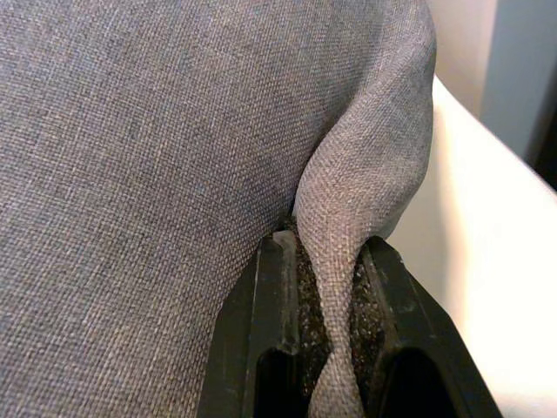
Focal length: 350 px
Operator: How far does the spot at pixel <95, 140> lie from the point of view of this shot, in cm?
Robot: That's 8.0 cm.
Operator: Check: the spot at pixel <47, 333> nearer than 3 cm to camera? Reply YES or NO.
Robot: NO
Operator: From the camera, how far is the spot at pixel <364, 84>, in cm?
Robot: Approximately 12.2 cm.
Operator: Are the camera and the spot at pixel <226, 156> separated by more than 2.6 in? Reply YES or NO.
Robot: YES
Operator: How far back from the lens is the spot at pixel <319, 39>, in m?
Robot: It's roughly 0.114 m from the lens.
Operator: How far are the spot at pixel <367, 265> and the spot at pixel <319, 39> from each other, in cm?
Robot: Around 7.8 cm.
